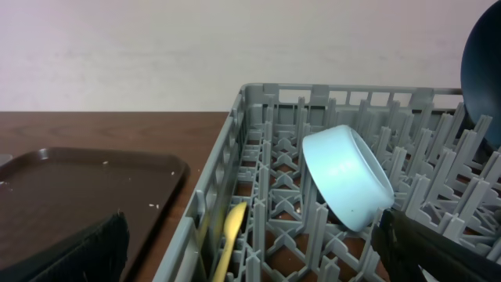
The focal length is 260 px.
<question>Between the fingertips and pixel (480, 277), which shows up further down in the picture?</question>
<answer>Pixel (480, 277)</answer>
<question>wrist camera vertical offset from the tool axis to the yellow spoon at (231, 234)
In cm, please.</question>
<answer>Down 13.3 cm</answer>
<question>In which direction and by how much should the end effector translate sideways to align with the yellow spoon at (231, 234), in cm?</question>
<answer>Left 1.9 cm</answer>
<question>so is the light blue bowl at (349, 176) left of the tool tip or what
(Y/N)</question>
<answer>N</answer>
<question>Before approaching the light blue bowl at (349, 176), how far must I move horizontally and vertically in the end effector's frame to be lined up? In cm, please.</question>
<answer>Right 9.4 cm, down 5.9 cm</answer>
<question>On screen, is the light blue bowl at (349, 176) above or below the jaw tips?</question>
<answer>Above</answer>
